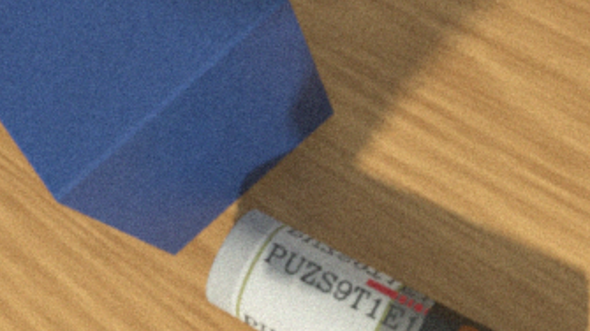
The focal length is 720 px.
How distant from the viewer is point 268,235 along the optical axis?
141 millimetres

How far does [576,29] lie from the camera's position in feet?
0.525

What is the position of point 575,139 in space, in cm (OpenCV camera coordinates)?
(5.9, -0.6, 15.4)

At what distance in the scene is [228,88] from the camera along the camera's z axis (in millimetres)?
121

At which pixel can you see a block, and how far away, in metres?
(118,37), 0.116 metres

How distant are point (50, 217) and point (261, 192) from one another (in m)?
0.053

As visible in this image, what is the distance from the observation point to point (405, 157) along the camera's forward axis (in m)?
0.160

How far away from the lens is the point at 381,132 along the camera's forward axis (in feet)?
0.532

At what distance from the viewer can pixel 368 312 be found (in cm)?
13.2

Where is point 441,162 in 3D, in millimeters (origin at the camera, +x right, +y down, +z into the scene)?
(32, -1, 158)

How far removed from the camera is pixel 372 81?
16.6 cm

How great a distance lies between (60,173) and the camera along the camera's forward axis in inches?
4.38
